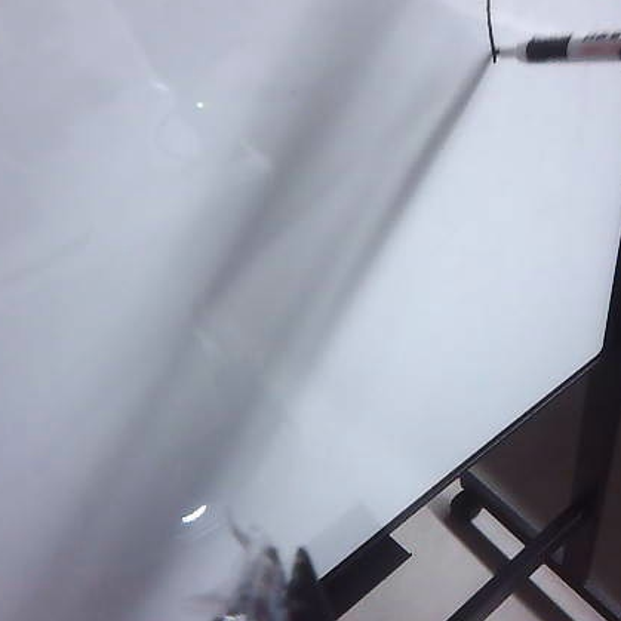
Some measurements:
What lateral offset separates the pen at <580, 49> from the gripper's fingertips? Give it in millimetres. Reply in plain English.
The lateral shift required before the jaws line up with the pen at <580, 49> is 127 mm to the right.
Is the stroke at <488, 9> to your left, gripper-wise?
no
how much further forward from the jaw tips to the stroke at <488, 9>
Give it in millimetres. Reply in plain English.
Along where the gripper points, the separation between its tips and the stroke at <488, 9> is 361 mm.
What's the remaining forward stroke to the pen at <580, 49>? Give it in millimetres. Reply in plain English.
Along the gripper's pointing direction, the pen at <580, 49> lies ahead of the fingertips by 310 mm.
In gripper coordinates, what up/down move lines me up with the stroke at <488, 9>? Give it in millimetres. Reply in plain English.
The up/down move of the end effector in its own frame that lines it up with the stroke at <488, 9> is 40 mm up.
